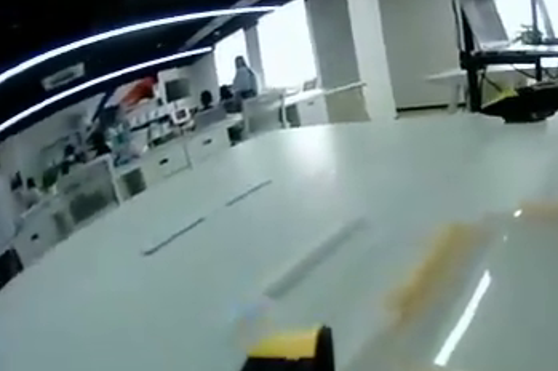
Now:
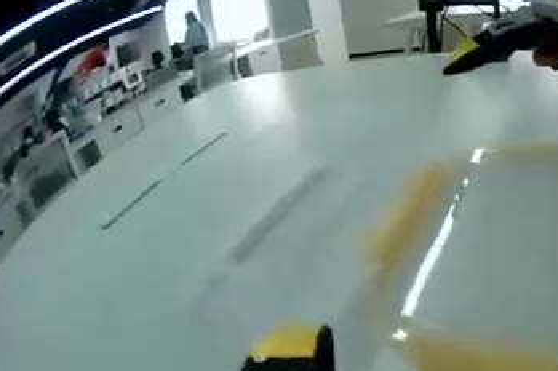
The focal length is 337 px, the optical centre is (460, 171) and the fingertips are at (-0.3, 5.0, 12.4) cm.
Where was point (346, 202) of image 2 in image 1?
[378, 254]
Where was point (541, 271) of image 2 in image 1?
[550, 325]
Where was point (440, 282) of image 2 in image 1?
[456, 331]
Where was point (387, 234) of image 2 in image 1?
[410, 285]
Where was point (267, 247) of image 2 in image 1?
[302, 288]
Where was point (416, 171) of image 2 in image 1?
[443, 229]
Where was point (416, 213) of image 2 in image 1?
[439, 268]
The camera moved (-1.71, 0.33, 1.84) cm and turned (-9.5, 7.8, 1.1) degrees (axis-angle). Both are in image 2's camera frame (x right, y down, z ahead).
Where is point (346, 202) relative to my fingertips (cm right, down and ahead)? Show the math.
In image 1: (378, 254)
Lens distortion: too large to triangulate
Depth by eye ≈ 27.3 cm
Right of the camera ≈ -9.7 cm
Down from the camera ≈ 2.6 cm
From the fingertips = (right, down, depth) - fingertips = (-9.7, 2.6, 27.3) - (-0.3, 5.0, 12.4) = (-9.4, -2.4, 14.9) cm
Would the fingertips close on that exact spot? no
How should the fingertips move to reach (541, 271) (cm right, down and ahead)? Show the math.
In image 1: (550, 325)
Lens distortion: too large to triangulate
Depth by eye ≈ 19.1 cm
Right of the camera ≈ 4.8 cm
Down from the camera ≈ 5.9 cm
From the fingertips = (right, down, depth) - fingertips = (4.8, 5.9, 19.1) - (-0.3, 5.0, 12.4) = (5.1, 0.9, 6.7) cm
Would the fingertips close on that exact spot? no
